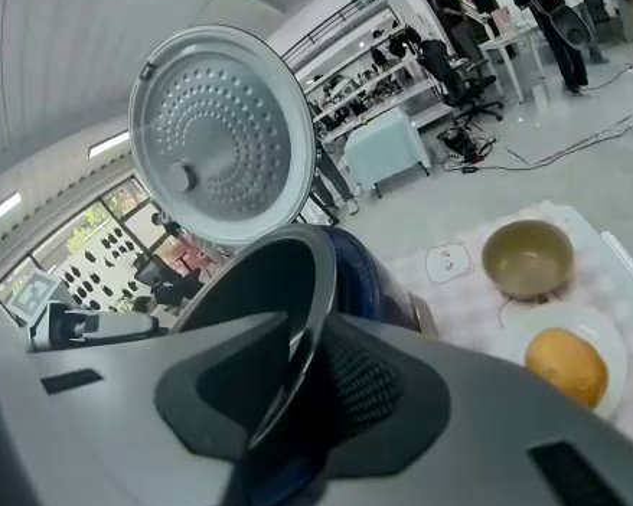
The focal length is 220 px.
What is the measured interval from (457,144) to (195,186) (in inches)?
91.57

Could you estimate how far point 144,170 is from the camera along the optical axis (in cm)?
24.7

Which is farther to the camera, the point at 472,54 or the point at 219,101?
the point at 472,54

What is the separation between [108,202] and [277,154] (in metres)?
4.941

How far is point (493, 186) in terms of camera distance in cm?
129.0

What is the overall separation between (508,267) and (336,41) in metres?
3.691

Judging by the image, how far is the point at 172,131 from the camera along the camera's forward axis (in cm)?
21.4

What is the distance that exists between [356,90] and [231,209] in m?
3.102

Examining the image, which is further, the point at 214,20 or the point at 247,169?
the point at 214,20

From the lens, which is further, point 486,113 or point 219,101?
point 486,113

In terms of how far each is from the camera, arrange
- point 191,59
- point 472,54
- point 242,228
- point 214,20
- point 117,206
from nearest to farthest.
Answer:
point 191,59
point 242,228
point 214,20
point 472,54
point 117,206

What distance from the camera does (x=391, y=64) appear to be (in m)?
2.031

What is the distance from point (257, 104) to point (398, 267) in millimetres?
353

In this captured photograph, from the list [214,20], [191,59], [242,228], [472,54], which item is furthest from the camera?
[472,54]

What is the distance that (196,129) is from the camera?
0.208 m

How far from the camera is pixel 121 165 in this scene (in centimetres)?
316.1

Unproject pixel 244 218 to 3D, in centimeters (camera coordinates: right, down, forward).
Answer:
(-9.6, -4.4, 27.6)

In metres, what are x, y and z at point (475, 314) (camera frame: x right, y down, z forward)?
(0.212, 0.091, 0.261)

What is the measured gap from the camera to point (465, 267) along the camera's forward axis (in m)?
0.311

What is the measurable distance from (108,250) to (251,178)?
469.3cm

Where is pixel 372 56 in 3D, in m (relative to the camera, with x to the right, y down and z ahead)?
(0.758, -2.456, 2.030)

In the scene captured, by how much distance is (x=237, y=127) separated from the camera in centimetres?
20.1

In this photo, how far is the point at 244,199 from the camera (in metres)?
0.258
